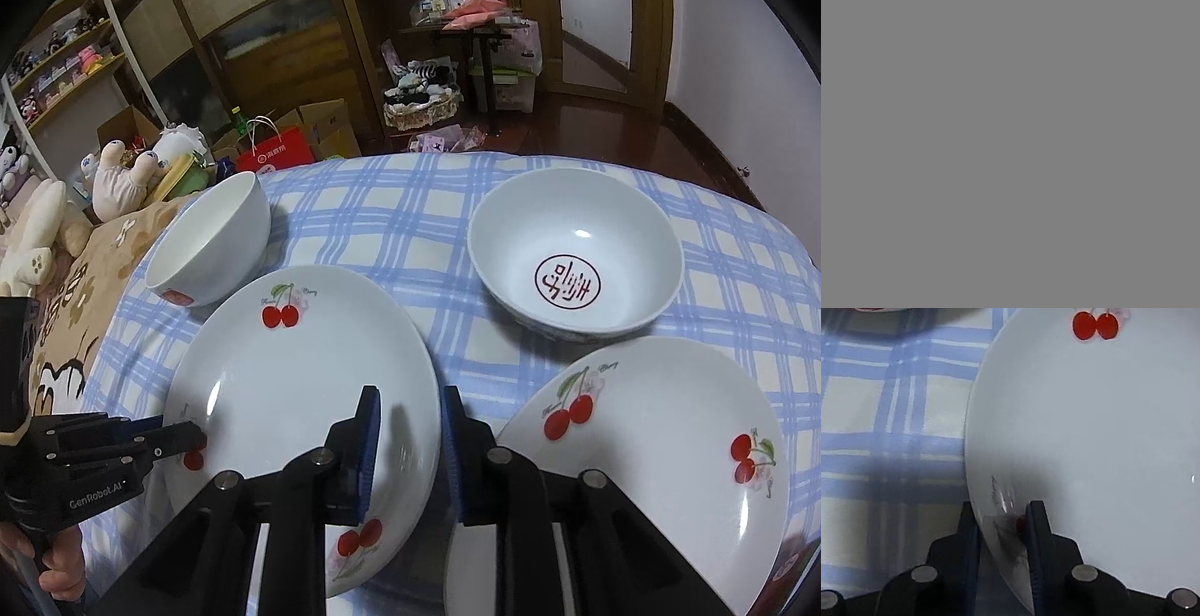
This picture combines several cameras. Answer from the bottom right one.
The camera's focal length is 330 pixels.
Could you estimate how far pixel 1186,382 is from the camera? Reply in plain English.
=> Roughly 16.0 centimetres from the viewpoint.
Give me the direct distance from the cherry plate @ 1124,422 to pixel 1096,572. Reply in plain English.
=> Around 9.1 centimetres.
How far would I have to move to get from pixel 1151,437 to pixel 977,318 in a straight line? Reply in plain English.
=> 10.5 centimetres
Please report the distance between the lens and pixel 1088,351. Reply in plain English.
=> Roughly 15.2 centimetres from the viewpoint.
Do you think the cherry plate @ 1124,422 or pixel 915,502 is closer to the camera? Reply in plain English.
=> Should be pixel 915,502.
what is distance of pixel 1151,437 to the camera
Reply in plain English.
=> Estimated at 15.1 centimetres.
